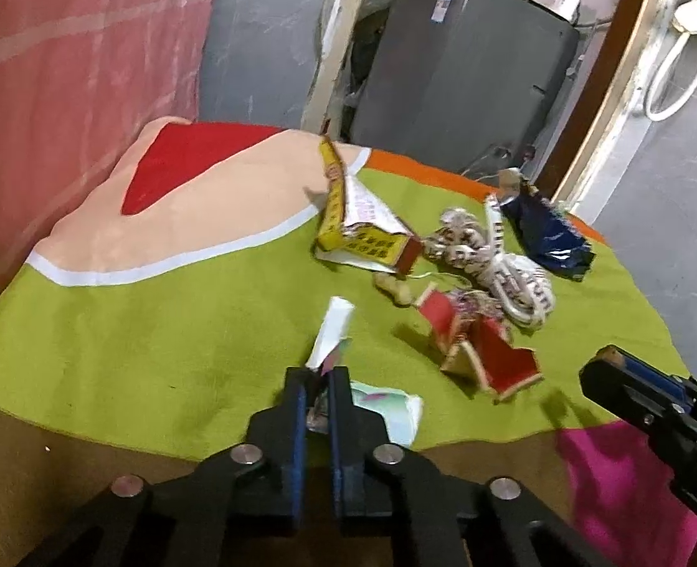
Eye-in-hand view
Operator: What depth would a depth sensor at the camera report for the multicoloured cloth near column 136, row 335 (inches)? Answer in a sentence.
Robot: It's roughly 4.6 inches from the lens.
Operator: Can you measure the multicoloured cloth near column 136, row 335 to the point at column 296, row 314 (inches)? Answer in a sentence.
Robot: That's roughly 2.5 inches.
Operator: What's the camera depth reading for the point at column 53, row 32 (inches)? Answer in a sentence.
Robot: The point at column 53, row 32 sits about 4.1 inches away.
